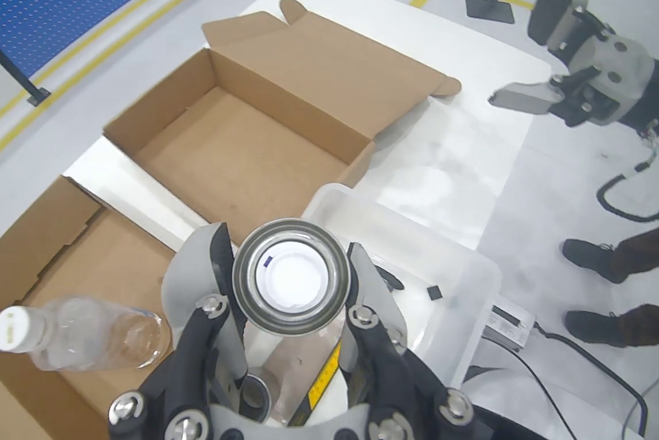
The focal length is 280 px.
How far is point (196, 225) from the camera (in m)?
0.40
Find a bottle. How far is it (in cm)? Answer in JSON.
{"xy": [93, 334], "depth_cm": 21.1}
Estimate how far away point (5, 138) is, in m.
1.64
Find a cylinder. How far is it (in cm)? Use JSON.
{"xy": [289, 274], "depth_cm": 10.0}
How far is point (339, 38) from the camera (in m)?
0.51
